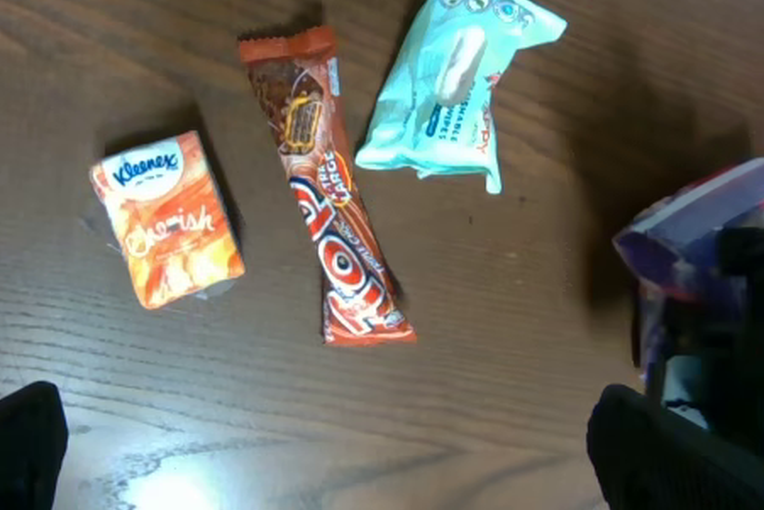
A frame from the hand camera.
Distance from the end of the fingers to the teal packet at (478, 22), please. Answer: 244mm
